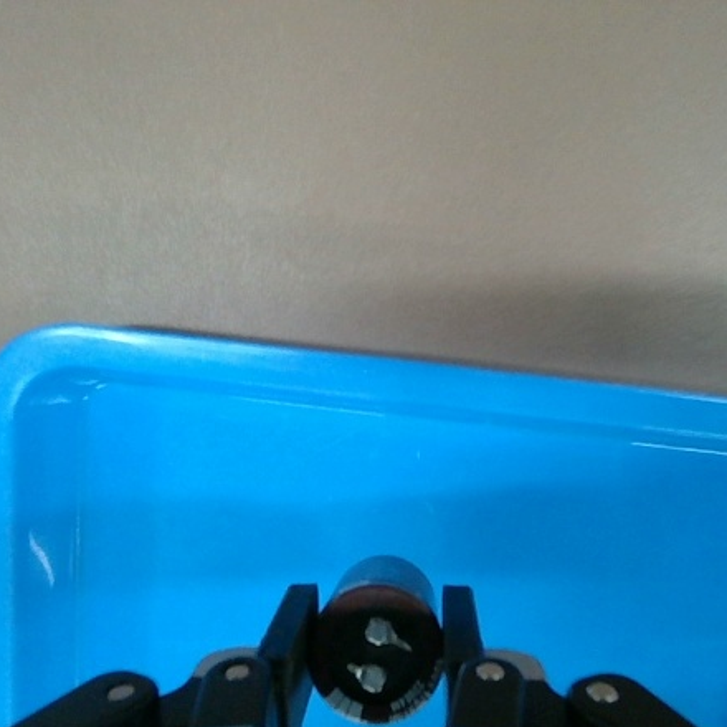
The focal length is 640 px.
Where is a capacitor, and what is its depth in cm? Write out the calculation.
Location: (377, 635)
Opposite edges: (313, 639), (441, 639)
Span in pixels = 441 - 313 = 128 px
Physical span ≈ 2.8 cm
Depth = focal length × physical span / span in pixels = 640 × 2.8 / 128 = 14.0 cm
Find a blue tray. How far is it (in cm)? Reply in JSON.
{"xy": [719, 552], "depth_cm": 25.4}
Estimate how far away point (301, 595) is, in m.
0.154
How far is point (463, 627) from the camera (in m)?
0.139
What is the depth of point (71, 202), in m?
0.230
